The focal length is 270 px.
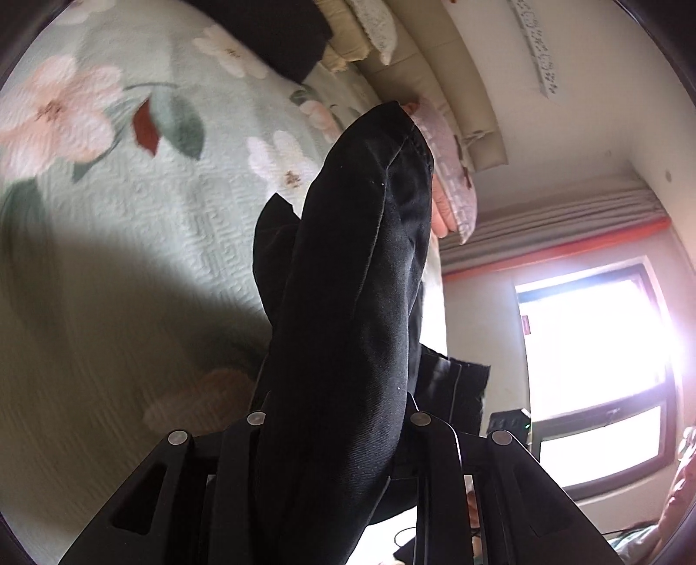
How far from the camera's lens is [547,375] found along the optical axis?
1.36m

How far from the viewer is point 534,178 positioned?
153.2 centimetres

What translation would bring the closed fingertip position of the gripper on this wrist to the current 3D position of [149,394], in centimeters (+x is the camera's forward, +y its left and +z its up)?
(5.2, 17.2, -5.3)

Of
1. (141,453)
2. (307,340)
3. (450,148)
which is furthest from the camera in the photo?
(450,148)

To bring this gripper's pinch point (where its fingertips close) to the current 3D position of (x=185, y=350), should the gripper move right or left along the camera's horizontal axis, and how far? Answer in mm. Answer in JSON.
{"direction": "left", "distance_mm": 153}

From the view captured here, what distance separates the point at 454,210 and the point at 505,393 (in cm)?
118.7

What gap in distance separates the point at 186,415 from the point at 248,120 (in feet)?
1.41

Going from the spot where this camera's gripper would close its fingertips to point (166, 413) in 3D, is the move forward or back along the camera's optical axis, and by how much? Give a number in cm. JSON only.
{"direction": "forward", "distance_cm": 6.0}

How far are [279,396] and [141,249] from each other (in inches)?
8.92

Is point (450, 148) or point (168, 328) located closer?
point (168, 328)

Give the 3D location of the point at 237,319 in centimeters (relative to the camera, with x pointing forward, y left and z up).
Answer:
(28.8, 12.0, -2.6)

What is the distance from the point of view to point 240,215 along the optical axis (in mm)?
320

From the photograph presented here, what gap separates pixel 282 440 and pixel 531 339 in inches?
77.23

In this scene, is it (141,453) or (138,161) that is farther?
(138,161)

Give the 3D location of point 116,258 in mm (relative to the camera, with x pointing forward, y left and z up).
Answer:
(179, 206, 34)

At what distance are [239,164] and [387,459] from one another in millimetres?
386

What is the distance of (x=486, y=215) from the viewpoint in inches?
74.35

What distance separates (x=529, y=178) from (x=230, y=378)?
223.8 centimetres

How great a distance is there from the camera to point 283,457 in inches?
2.56

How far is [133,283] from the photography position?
0.19m

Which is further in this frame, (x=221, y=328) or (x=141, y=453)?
(x=221, y=328)

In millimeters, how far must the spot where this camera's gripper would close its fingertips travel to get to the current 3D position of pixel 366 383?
53

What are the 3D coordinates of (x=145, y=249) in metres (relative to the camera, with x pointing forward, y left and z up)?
(0.207, 0.190, 0.045)

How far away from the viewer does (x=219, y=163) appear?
30.0cm

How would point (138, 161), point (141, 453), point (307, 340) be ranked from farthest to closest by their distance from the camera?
point (138, 161) → point (141, 453) → point (307, 340)

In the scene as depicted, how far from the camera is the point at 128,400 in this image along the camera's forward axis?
16.3 centimetres

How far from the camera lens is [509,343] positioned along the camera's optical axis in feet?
5.06
